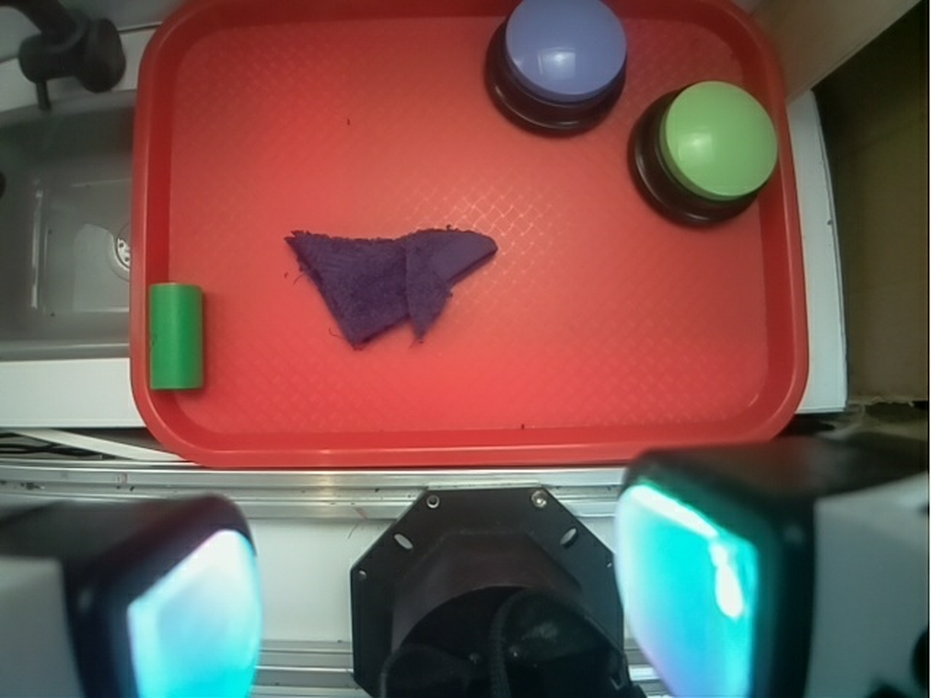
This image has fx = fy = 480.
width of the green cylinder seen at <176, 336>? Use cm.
Looks like 2.8 cm.
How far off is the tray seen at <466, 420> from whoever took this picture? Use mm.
It's 287 mm away.
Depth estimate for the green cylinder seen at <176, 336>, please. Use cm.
Depth: 26.5 cm.
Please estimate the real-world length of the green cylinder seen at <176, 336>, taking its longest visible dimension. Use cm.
That's around 5.9 cm.
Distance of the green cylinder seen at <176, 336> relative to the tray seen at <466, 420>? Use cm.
Approximately 17.2 cm.
